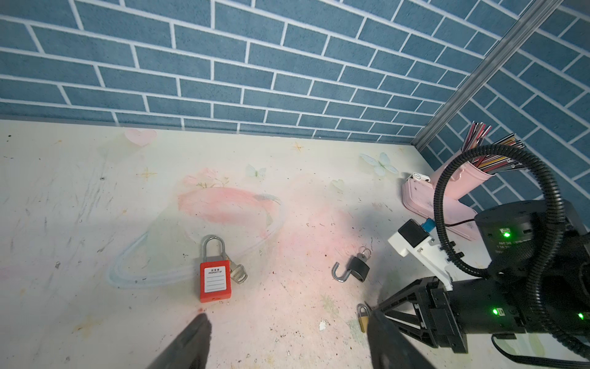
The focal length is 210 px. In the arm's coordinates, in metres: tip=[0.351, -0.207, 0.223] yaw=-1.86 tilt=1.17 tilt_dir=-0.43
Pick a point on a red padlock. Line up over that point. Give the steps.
Red padlock: pixel (214, 279)
Where the gripper would land: (230, 361)
Gap right in the picture ≈ -0.036 m
Gap up in the picture ≈ 0.082 m
Picture right, in the arm's axes = (cos(yaw), sin(yaw)) = (cos(-1.86), sin(-1.86)) = (-0.285, -0.958)
Picture up, in the arm's axes = (-sin(yaw), cos(yaw)) = (0.958, -0.285)
Move = gap right · picture right + gap up · picture up = -0.036 · (-0.285, -0.958) + 0.082 · (0.958, -0.285) = (0.089, 0.011) m
Goal = tip + move = (0.351, -0.207) + (0.089, 0.011) = (0.440, -0.196) m
Distance to move = √(0.089² + 0.011²) = 0.090 m
Lined up before the move (within 0.02 m)? 0.090 ≥ 0.02, so no
